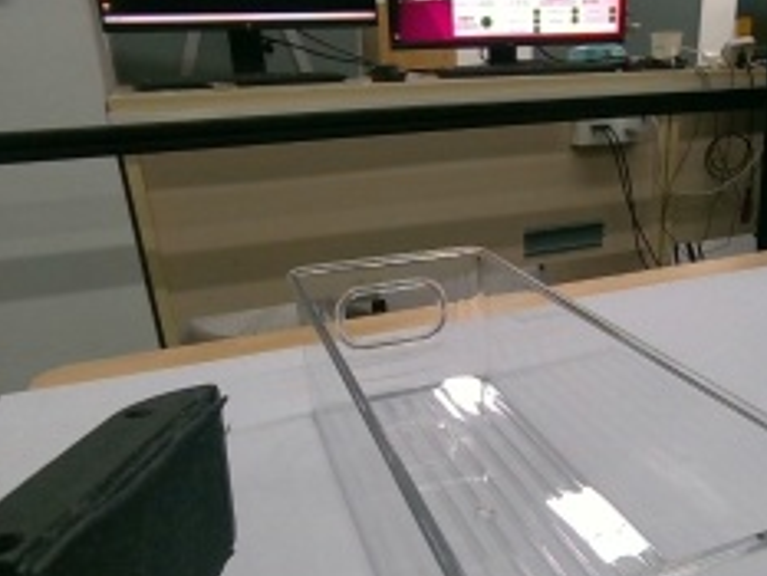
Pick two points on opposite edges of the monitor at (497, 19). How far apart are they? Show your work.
True size ≈ 62.4 cm
Opposite edges: (390, 19), (623, 19)
Size in the image = 623 - 390 = 233 px
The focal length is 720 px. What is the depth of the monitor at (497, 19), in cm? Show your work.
Distance = focal length × true size / size in the image = 720 × 62.4 / 233 = 192.8 cm
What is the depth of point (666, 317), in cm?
48.5
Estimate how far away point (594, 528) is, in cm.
27.0
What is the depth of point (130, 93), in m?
1.318
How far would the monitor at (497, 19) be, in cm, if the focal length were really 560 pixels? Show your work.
Distance = focal length × true size / size in the image = 560 × 62.4 / 233 = 150.0 cm
